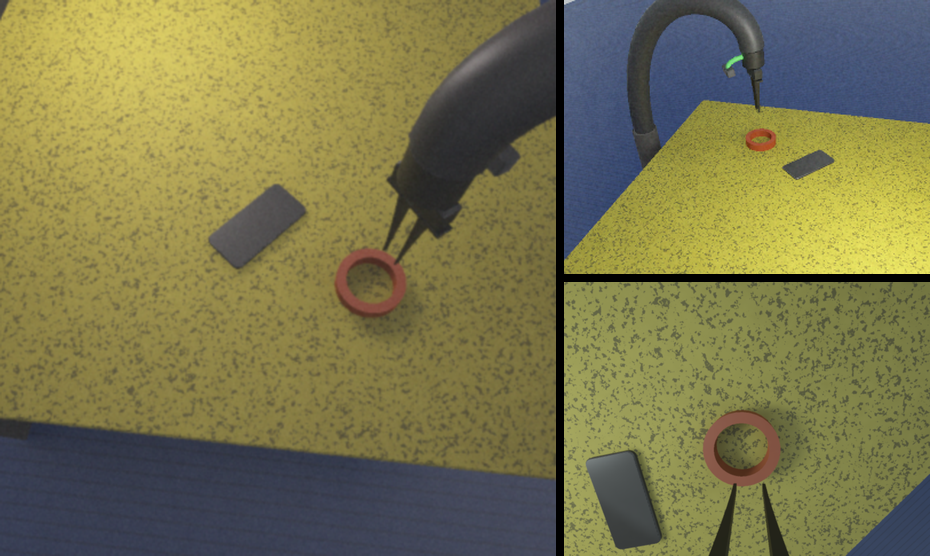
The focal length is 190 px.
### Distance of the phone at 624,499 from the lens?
about 28.9 cm

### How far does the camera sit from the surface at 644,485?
about 28.9 cm

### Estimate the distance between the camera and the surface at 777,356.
about 26.0 cm

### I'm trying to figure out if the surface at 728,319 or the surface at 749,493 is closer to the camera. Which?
the surface at 728,319

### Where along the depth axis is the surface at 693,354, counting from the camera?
about 26.1 cm

